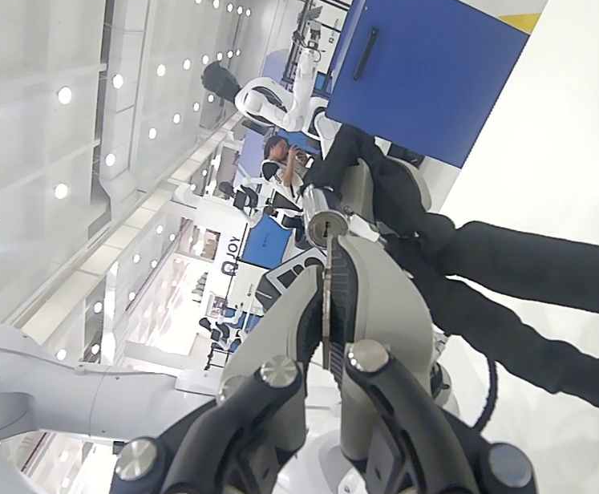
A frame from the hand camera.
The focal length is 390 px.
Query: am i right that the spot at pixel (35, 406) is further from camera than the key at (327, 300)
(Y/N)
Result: Y
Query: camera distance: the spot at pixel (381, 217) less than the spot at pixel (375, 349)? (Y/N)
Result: N
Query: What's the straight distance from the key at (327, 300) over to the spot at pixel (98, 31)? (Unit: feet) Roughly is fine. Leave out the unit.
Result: 18
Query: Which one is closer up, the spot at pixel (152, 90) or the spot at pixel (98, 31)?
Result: spot at pixel (98, 31)
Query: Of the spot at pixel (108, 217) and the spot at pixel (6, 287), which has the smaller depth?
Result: spot at pixel (6, 287)
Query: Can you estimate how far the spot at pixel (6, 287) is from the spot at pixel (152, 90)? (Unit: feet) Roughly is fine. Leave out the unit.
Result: 11
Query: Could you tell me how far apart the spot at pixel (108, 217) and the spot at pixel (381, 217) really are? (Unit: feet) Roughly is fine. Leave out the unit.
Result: 20
